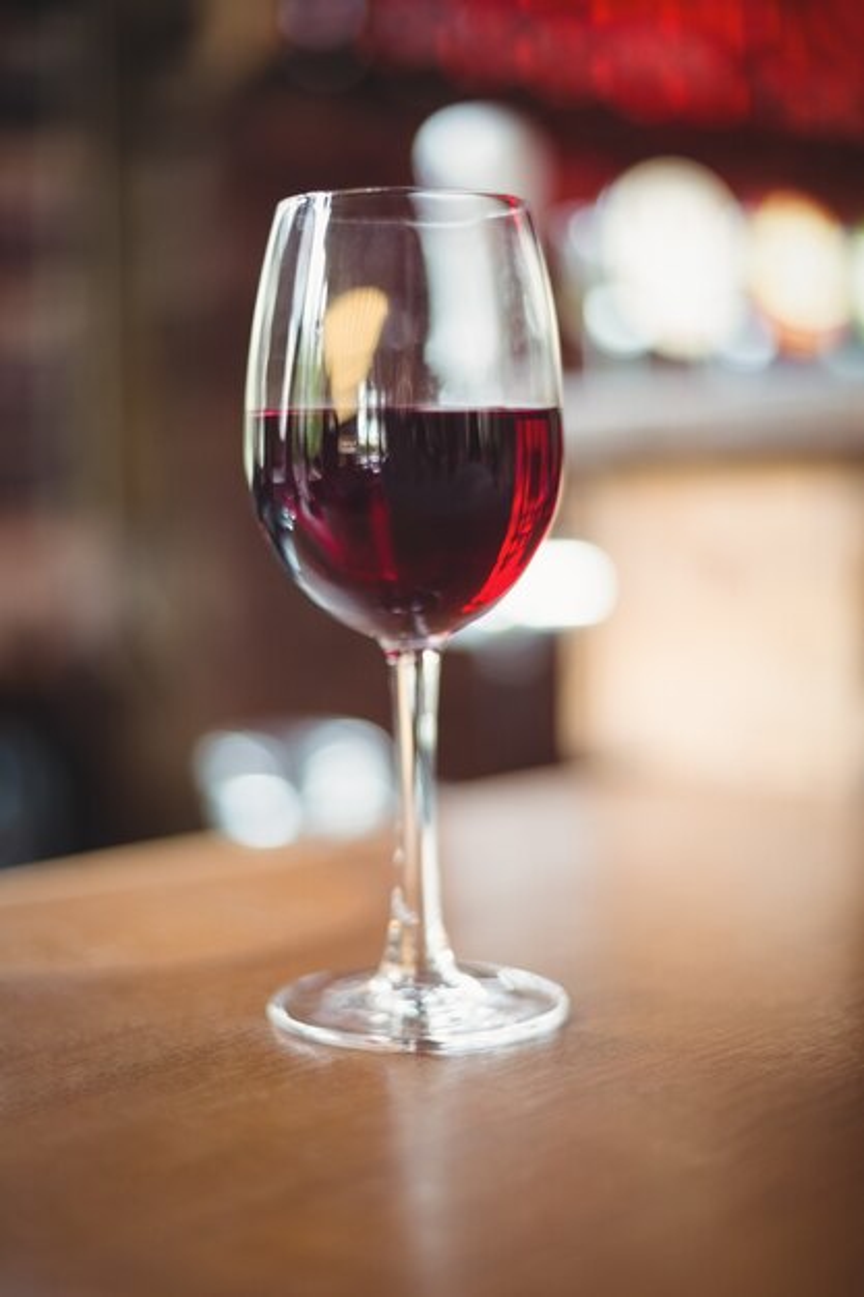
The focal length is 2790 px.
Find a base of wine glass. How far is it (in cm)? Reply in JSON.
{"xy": [421, 1010], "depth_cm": 67.0}
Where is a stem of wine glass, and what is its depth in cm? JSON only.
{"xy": [417, 827], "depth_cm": 69.0}
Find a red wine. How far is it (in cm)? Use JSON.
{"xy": [407, 508], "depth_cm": 68.9}
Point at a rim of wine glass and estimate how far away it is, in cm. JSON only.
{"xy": [419, 193], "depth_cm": 67.9}
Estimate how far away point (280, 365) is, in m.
0.689
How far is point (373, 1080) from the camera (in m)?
0.615
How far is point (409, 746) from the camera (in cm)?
69.2
